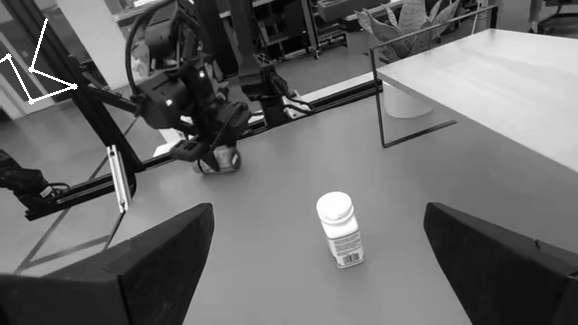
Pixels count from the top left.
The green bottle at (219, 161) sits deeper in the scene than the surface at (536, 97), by 30.4 cm.
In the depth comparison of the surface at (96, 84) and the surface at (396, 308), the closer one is the surface at (396, 308).
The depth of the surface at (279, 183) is 52.0 cm.
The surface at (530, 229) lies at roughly 32.1 cm from the camera.
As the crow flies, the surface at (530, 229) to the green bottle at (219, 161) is 48.3 cm.
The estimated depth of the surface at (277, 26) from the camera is 364.4 cm.
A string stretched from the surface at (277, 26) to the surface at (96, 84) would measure 344.2 cm.
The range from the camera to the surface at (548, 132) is 22.6 cm.
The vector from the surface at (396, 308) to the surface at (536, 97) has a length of 24.0 cm.
